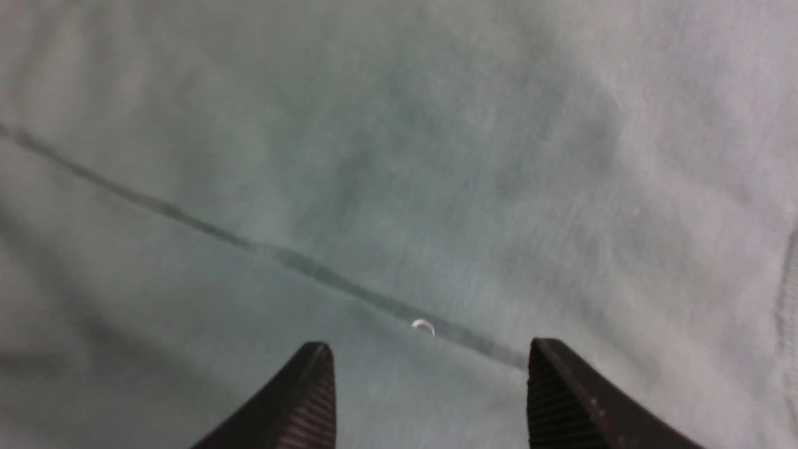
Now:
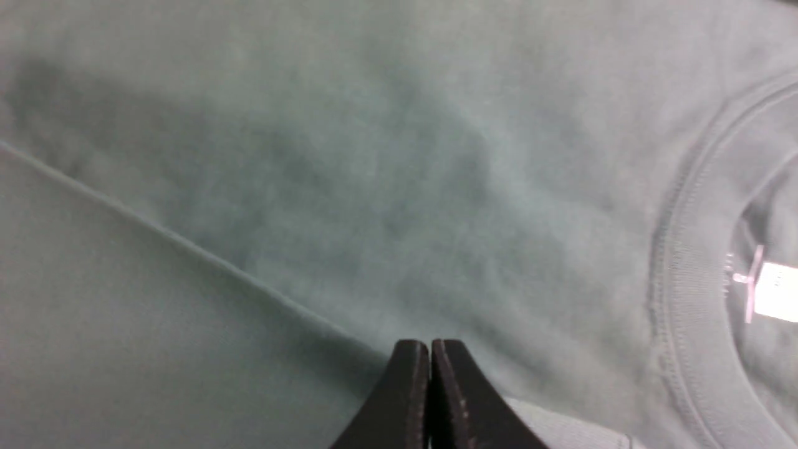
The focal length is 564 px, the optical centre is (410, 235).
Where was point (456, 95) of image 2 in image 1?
[591, 53]
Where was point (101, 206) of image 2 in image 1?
[203, 122]
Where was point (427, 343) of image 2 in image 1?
[528, 317]
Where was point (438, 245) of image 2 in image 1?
[552, 213]
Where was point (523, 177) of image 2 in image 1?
[655, 152]
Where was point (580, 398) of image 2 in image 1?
[689, 403]
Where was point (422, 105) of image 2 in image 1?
[553, 60]
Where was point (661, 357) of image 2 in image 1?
[786, 373]
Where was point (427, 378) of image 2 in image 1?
on the gripper
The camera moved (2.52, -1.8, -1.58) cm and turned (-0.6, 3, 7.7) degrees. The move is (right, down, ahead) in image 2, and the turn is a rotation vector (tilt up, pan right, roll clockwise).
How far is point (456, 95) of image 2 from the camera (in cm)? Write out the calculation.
In image 1: (591, 53)
Lens distortion: small
Corrected for the turn = (591, 53) rotated by (0.6, -3, -7.7) degrees = (534, 29)
Shift in x = 534 - 456 = 78 px
Pixels from centre = 534 - 410 = 124 px
Depth = (focal length · move right - pixels from centre · move ahead) / shift = (564 · 2.52 - 124 · (-1.58)) / 78 = (1421.28 - (-195.92)) / 78 = 1617.2 / 78 = 20.7 cm
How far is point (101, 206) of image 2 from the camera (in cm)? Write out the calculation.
In image 1: (203, 122)
Lens distortion: small
Corrected for the turn = (203, 122) rotated by (0.6, -3, -7.7) degrees = (154, 145)
Shift in y = 145 - 206 = -61 px
Pixels from centre = 145 - 235 = -90 px
Depth = (focal length · move down - pixels from centre · move ahead) / shift = (564 · (-1.8) - (-90) · (-1.58)) / (-61) = (-1015.2 - 142.2) / (-61) = -1157.4 / (-61) = 19.0 cm
